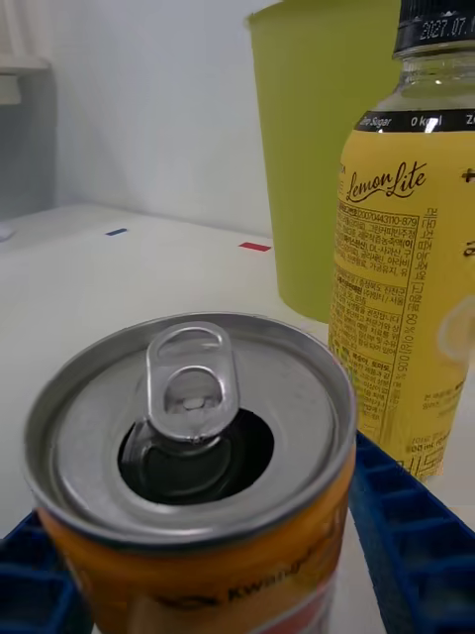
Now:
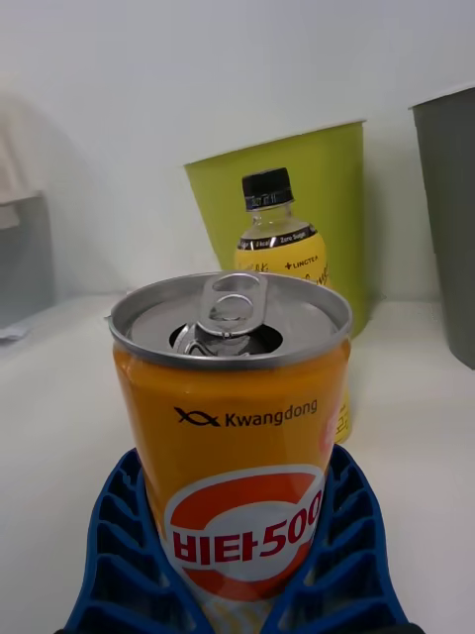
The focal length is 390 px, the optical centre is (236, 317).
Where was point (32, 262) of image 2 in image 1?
[32, 152]
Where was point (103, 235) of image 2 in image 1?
[118, 131]
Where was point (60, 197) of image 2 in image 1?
[72, 73]
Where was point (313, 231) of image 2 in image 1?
out of view
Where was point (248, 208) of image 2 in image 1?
[401, 48]
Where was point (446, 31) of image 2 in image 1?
out of view
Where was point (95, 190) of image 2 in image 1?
[116, 69]
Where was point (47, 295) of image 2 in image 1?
[45, 196]
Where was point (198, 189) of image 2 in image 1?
[264, 60]
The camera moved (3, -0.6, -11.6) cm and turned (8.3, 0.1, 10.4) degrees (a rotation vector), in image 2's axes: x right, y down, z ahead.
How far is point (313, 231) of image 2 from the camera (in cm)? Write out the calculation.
Match in image 1: out of view, so can't triangulate
Estimated depth ≈ 25.3 cm
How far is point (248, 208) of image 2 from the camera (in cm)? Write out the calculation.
Match in image 1: (401, 48)
Lens distortion: small
With the camera's turn undone = (401, 48) rotated by (-8.3, -0.1, -10.4) degrees = (344, 102)
Disparity in y = 102 - 208 = -106 px
Pixels from centre = 102 - 317 = -215 px
Depth = (focal length · move down - pixels from centre · move ahead) / disparity = (390 · (-0.6) - (-215) · (-11.6)) / (-106) = (-234 - 2494) / (-106) = -2728 / (-106) = 25.7 cm
